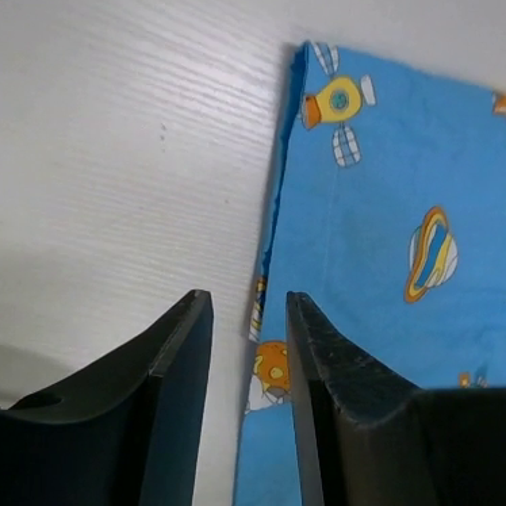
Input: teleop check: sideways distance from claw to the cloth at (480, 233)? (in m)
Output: 0.143 m to the right, more or less.
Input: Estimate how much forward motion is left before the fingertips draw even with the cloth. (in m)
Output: 0.135 m in the pointing direction.
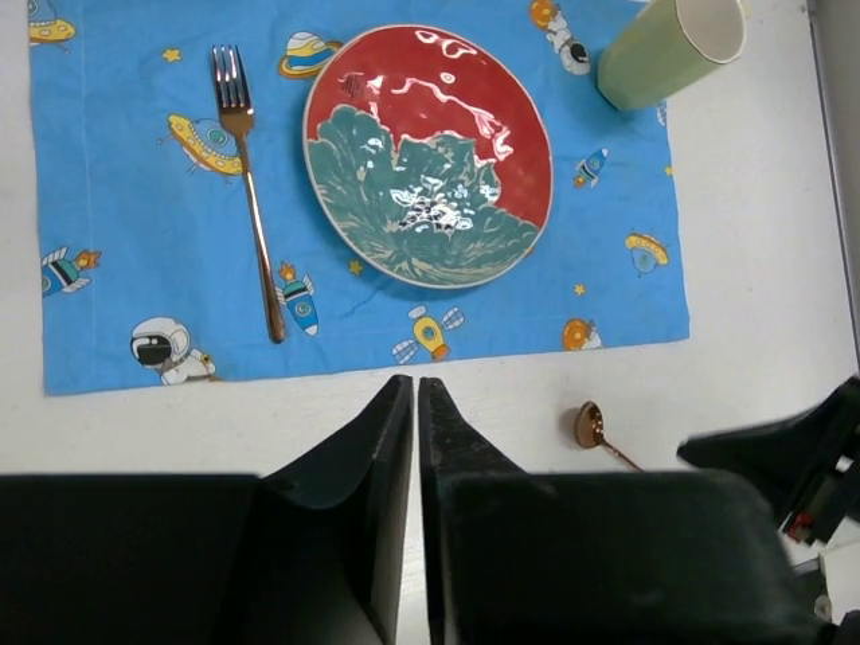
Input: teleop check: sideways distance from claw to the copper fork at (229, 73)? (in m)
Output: 0.141 m to the left, more or less.
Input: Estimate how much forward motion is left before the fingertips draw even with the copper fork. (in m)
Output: 0.301 m in the pointing direction.
